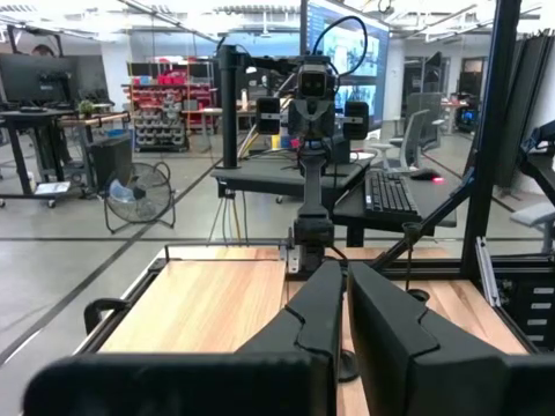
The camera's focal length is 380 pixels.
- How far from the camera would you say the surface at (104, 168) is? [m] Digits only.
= 3.53
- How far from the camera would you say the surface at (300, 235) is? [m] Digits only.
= 0.77
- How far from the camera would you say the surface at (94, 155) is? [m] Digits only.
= 3.48
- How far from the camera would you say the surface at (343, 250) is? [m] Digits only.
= 0.98
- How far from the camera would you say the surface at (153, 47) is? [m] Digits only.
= 4.94
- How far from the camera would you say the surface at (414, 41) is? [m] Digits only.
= 3.93
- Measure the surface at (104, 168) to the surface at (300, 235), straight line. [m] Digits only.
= 3.22
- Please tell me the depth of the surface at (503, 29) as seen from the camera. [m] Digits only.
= 0.65
